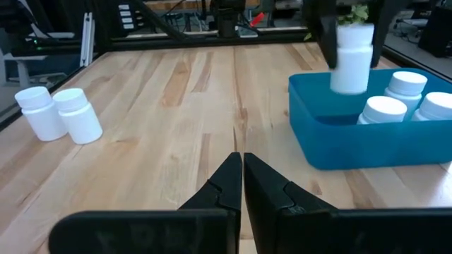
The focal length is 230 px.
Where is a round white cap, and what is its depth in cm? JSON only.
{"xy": [33, 98], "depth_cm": 29.6}
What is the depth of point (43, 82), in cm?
181.6
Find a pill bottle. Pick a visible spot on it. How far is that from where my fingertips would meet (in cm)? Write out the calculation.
Where the fingertips would meet: at (247, 164), depth ~ 10.9 cm
Pill bottle: at (349, 81), depth ~ 26.0 cm
Forward = object depth - fingertip depth = 26.0 - 10.9 = 15.1 cm
Right of the fingertips ~ 13.1 cm
Down from the fingertips ~ -6.8 cm
Straight-line distance = sqrt(forward**2 + right**2 + down**2) = sqrt(15.1**2 + 13.1**2 + (-6.8)**2) = 21.1 cm
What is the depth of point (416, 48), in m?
2.89
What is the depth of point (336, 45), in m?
0.25
